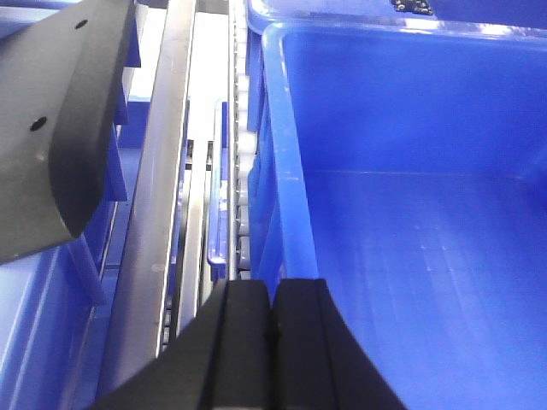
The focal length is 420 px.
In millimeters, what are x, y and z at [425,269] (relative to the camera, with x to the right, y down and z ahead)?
(148, 76, 387)

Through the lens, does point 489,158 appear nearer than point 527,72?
No

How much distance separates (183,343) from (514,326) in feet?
1.220

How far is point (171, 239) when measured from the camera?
356 mm

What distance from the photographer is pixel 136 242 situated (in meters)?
0.350

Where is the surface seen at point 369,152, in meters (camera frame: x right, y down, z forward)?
(0.109, -0.035, 0.430)

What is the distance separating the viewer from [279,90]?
27.9 centimetres

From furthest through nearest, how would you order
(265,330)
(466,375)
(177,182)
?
1. (177,182)
2. (466,375)
3. (265,330)

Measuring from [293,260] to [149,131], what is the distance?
0.283 m

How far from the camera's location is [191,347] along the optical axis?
3.26 inches

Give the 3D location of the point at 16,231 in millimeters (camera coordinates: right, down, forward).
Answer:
(-107, 19, 185)

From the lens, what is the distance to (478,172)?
0.468m

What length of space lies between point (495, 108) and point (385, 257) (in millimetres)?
173

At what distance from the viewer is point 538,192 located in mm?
456

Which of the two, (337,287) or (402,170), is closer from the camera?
(337,287)

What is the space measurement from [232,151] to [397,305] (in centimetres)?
23.9

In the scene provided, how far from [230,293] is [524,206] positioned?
1.476 feet

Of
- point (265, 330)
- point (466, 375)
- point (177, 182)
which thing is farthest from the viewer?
point (177, 182)

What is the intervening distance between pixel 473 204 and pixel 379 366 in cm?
21.4

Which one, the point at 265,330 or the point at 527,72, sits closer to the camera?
the point at 265,330

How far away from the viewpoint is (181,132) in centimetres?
43.4

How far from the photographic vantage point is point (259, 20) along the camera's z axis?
0.330 meters

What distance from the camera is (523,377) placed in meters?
0.330
